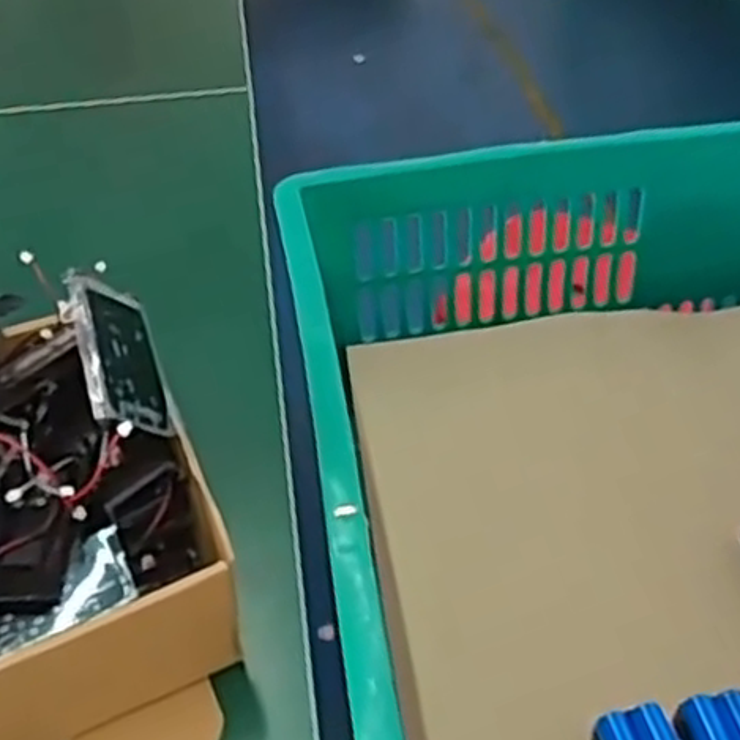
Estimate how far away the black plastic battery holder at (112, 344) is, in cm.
50.0
